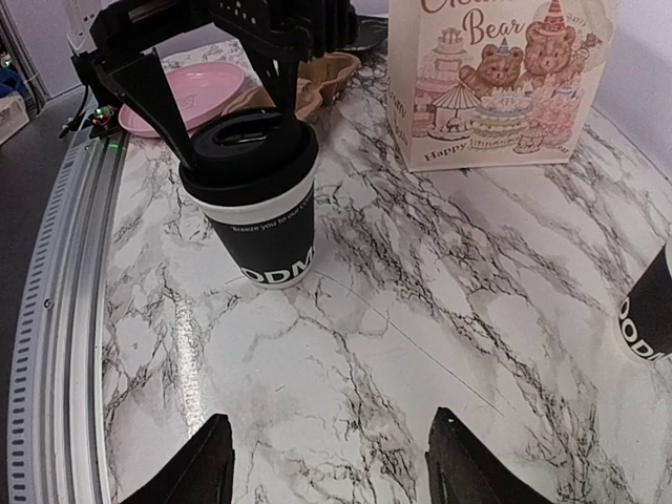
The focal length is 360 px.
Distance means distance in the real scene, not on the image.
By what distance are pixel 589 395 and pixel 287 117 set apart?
29.6cm

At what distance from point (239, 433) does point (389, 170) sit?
283 mm

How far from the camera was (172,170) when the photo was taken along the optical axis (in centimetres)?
39.8

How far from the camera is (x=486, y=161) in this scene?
0.357 metres

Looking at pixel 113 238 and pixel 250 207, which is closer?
pixel 250 207

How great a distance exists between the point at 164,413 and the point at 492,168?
39.2 cm

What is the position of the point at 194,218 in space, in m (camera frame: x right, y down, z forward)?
(-0.133, -0.031, 0.346)

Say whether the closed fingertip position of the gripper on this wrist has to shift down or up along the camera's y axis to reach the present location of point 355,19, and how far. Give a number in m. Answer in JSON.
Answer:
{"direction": "up", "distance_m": 0.126}

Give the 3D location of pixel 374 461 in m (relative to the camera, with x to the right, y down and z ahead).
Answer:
(0.031, 0.138, 0.208)

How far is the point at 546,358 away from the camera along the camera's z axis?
0.777 feet

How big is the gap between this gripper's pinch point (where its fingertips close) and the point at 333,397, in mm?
152

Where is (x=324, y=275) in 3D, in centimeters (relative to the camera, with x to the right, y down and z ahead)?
(-0.2, 2.1, 29.8)

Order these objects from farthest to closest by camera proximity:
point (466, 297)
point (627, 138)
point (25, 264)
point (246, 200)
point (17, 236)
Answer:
point (627, 138) > point (17, 236) > point (25, 264) > point (466, 297) > point (246, 200)

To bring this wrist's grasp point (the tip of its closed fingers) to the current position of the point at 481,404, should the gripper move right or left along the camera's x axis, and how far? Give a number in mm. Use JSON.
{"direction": "right", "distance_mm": 107}

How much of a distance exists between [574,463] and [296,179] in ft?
0.898

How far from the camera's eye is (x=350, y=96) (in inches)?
18.27

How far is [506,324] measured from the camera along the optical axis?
0.844 ft

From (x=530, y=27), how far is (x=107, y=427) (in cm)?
47.4

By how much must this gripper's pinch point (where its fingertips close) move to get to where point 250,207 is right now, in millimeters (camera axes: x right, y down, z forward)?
(-44, -75, 105)

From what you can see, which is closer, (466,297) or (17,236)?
(466,297)

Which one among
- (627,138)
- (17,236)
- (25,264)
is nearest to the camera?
(25,264)

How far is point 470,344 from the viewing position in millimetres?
252

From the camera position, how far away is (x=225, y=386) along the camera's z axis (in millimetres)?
245

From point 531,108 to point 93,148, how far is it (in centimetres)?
57.6

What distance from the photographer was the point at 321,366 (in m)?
0.251

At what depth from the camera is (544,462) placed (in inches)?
7.53

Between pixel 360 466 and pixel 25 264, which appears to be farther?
pixel 25 264
